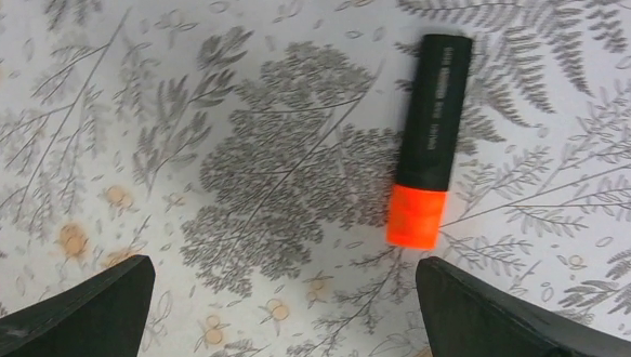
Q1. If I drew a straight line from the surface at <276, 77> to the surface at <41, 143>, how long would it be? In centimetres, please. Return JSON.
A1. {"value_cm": 14.6}

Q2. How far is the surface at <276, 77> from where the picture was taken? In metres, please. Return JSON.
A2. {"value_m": 0.247}

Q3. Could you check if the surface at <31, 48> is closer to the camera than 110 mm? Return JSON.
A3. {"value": false}

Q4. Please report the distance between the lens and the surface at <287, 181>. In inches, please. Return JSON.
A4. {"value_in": 10.2}

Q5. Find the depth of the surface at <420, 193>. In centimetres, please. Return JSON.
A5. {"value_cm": 23.7}

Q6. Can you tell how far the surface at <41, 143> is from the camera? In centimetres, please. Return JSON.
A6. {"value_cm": 26.7}

